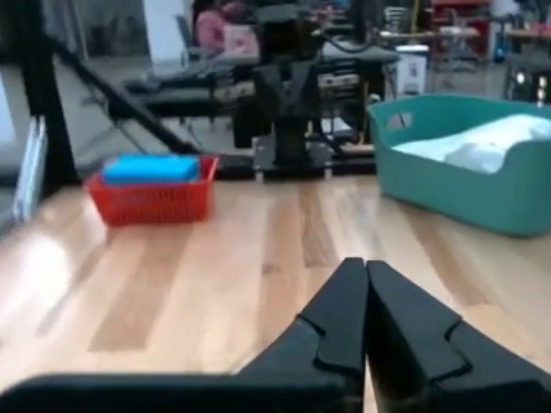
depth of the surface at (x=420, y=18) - 479.9 cm.
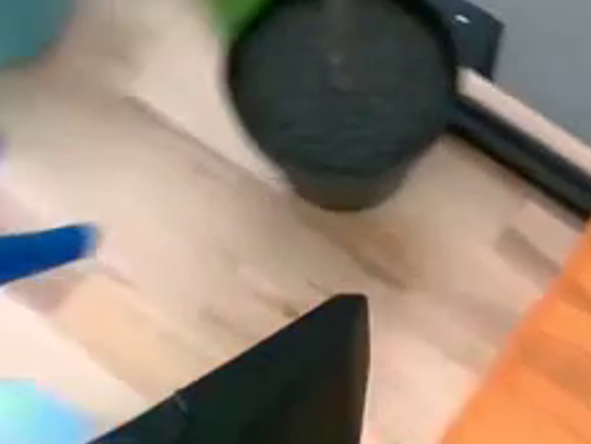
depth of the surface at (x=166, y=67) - 54.1 cm.
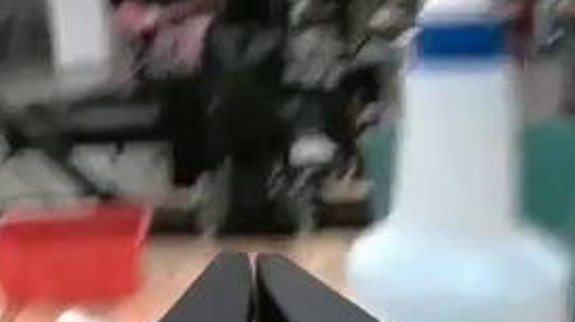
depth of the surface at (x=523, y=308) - 25.5 cm.
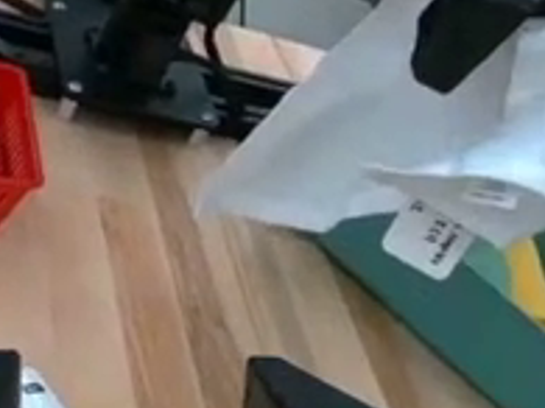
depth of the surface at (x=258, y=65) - 83.6 cm.
